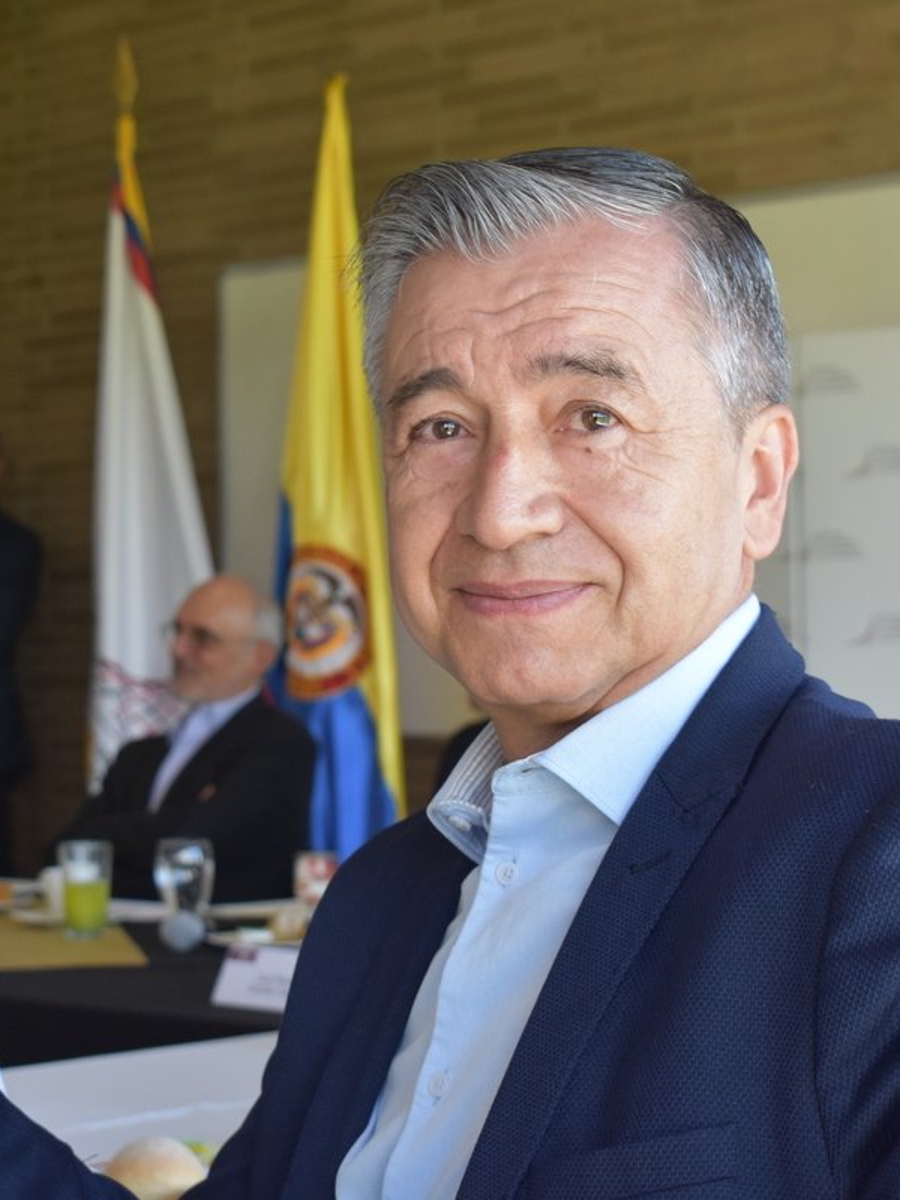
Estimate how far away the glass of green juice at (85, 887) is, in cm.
385.0
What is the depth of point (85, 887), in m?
3.815
